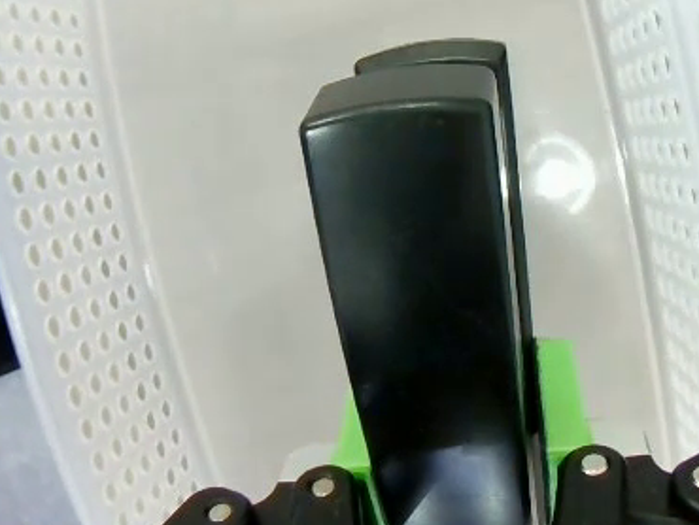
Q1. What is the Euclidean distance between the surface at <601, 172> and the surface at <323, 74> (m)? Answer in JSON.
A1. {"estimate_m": 0.10}

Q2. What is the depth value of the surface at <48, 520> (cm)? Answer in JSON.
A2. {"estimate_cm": 149}

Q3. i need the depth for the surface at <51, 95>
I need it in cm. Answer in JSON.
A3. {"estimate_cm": 22}

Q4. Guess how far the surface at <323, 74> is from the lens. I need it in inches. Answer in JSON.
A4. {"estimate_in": 9}

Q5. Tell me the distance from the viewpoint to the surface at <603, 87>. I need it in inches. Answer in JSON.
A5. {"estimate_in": 9}

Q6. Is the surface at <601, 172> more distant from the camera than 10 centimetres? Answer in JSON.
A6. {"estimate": true}

